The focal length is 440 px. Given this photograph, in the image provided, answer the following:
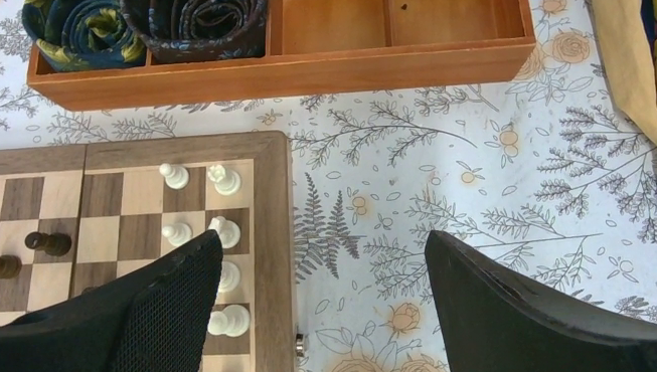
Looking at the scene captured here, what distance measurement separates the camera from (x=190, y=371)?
11.6 centimetres

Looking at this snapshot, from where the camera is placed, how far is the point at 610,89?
31.3 cm

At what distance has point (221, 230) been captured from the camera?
26.1cm

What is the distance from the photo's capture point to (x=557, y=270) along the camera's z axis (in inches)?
11.22

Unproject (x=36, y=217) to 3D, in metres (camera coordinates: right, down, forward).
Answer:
(-0.201, 0.022, 0.297)

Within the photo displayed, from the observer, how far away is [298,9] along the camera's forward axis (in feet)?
1.141

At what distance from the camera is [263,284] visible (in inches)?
10.79

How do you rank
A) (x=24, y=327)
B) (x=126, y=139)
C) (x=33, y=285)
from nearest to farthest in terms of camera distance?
(x=24, y=327) < (x=33, y=285) < (x=126, y=139)

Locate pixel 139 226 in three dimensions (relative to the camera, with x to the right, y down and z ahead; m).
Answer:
(-0.126, 0.027, 0.289)

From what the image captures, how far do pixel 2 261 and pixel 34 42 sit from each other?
14.4cm

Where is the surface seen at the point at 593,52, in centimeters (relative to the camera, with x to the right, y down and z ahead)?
(19.7, -9.9, 32.2)

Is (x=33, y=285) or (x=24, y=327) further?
(x=33, y=285)

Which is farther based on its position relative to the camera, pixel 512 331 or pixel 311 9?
pixel 311 9

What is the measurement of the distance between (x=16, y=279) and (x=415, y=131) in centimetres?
29.2

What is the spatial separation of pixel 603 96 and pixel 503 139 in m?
0.080

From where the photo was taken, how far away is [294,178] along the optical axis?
0.316 m

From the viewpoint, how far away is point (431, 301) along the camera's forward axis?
28.7cm

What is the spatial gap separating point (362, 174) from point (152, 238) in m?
0.150

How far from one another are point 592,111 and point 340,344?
0.792 ft

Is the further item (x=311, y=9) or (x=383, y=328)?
(x=311, y=9)

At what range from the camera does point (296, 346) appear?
273 millimetres

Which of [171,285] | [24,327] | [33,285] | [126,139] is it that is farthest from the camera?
[126,139]
